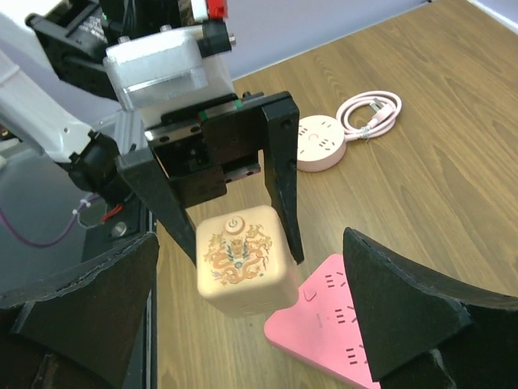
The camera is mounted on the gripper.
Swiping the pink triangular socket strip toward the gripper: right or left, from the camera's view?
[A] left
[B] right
[A]

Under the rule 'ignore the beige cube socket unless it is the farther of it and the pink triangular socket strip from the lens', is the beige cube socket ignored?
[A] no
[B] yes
[B]

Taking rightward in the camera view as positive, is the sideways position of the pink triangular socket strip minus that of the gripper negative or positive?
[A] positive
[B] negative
[A]

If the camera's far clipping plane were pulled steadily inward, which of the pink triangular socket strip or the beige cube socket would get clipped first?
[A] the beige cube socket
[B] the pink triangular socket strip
[B]

